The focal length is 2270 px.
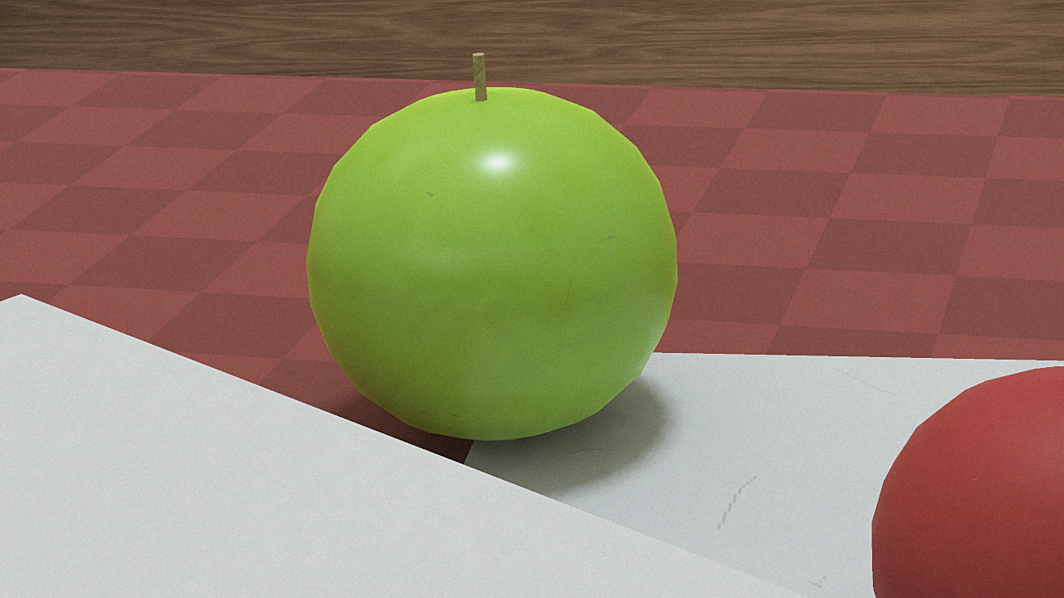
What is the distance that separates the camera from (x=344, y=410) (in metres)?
0.534

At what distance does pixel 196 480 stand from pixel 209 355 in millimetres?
195

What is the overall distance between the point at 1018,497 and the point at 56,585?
0.149 m

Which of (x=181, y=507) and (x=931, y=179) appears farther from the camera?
(x=931, y=179)

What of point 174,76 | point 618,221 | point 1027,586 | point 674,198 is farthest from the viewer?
point 174,76

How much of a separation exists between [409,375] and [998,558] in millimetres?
159

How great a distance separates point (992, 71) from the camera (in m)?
3.100

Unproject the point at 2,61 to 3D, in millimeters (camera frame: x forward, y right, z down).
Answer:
(3294, -768, -346)

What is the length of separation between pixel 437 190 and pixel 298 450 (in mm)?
99

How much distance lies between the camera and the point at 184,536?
1.173 feet

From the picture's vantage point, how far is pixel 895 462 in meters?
0.384

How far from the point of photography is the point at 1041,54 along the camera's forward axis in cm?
308.1

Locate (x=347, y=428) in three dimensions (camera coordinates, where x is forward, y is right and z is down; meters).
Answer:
(0.392, -0.032, 0.022)

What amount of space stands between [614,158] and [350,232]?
58 mm

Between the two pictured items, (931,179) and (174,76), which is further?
(174,76)

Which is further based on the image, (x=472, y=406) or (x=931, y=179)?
(x=931, y=179)

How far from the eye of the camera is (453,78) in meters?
3.210

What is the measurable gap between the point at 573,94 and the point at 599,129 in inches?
10.86

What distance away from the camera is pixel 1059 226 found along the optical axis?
0.621 metres

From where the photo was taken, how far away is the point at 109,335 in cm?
43.8

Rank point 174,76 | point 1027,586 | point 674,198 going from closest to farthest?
point 1027,586, point 674,198, point 174,76

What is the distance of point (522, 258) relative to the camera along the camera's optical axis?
0.464 meters

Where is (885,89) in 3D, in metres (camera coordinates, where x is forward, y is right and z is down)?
(3.129, 0.488, -0.290)
